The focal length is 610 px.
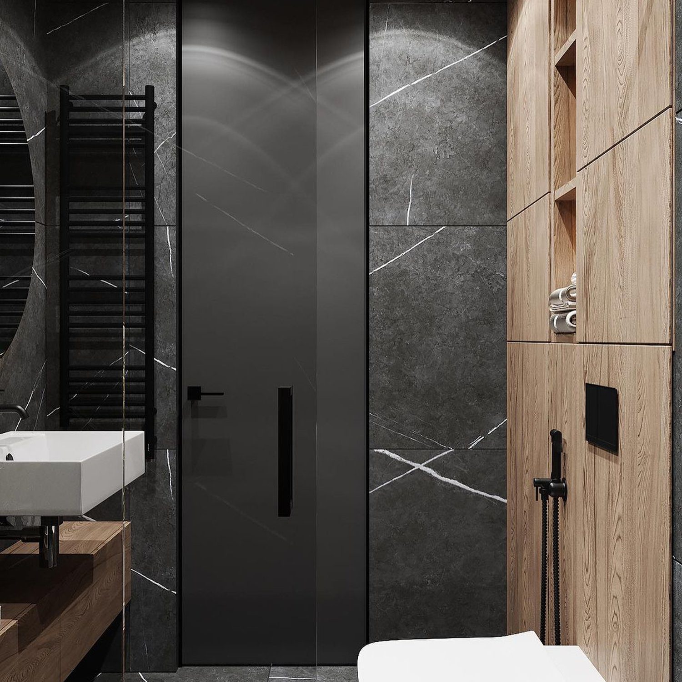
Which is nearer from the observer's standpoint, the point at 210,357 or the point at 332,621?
the point at 210,357

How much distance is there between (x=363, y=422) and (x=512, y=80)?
1.36 metres

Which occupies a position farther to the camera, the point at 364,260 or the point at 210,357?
the point at 364,260

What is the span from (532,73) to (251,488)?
1.57m

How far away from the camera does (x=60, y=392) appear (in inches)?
54.1

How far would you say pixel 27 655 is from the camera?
1.28m

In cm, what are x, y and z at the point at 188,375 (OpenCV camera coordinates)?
(-43, 10, 173)

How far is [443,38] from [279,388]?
147 centimetres

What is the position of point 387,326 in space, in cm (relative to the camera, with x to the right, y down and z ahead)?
(17, -6, 230)

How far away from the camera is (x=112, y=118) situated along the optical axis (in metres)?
1.55

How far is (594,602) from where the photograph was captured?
149 cm

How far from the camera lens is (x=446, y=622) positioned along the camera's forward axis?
227 cm

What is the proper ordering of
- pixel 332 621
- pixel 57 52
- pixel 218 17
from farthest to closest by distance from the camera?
1. pixel 332 621
2. pixel 218 17
3. pixel 57 52

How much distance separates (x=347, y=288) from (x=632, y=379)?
121cm

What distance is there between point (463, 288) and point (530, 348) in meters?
0.39

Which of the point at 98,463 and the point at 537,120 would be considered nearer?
the point at 98,463

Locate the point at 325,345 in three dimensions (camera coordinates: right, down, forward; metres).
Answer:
(-0.06, 0.02, 2.31)

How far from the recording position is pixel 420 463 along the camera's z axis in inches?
90.6

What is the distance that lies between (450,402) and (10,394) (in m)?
1.52

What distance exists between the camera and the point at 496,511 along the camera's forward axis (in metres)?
2.30

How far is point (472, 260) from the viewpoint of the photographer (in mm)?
2299

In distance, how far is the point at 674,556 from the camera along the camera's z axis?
114 cm

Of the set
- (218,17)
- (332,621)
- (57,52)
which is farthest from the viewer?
(332,621)
